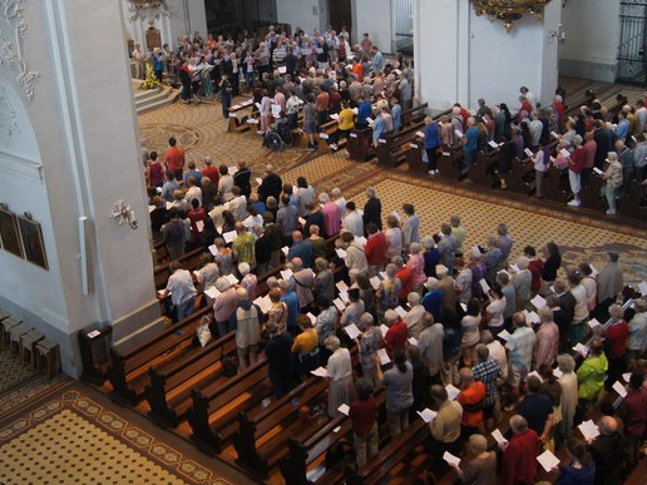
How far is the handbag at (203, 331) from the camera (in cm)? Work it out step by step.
Edge pixels: (201, 318), (206, 346)
Real size ≈ 35.1 cm
Apparent size = √((206 - 201)² + (346 - 318)²) = 28 px
Focal length ≈ 890 px
Distance = focal length · real size / apparent size = 890 · 35.1 / 28 = 1115.7 cm
